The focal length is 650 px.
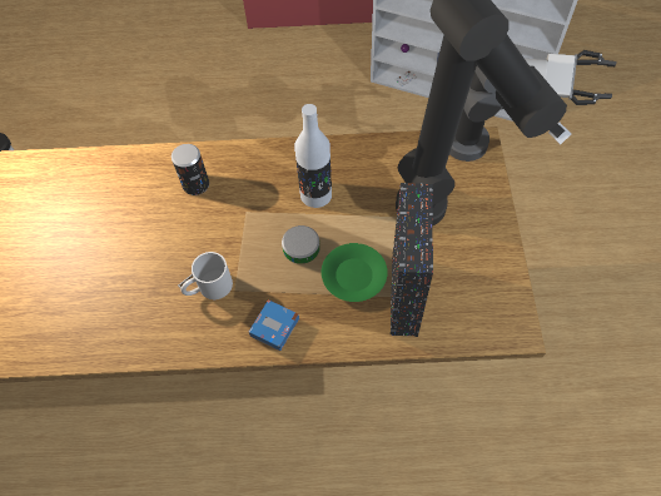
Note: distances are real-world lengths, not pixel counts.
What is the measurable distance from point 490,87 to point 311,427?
1221mm

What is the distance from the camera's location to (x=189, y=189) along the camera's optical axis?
1553mm

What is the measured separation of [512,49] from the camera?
3.637 ft

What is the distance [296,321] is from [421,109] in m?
1.59

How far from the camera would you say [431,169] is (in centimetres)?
135.9

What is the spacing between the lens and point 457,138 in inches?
62.43

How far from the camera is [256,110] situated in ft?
9.03

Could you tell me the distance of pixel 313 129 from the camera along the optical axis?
1.34 meters

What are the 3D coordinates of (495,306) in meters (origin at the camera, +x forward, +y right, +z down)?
(1.412, 0.355, 0.126)

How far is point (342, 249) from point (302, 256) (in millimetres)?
94

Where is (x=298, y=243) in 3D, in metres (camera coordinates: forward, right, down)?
(1.461, -0.072, -0.010)

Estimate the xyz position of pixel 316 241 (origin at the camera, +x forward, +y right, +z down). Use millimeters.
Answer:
(1463, -33, -15)

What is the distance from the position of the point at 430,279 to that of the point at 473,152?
54.1cm

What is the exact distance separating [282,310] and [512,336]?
0.49 meters

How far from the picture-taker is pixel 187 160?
147.6 cm

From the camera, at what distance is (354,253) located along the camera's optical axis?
1.47 meters

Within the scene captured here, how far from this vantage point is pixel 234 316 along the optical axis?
1417 mm
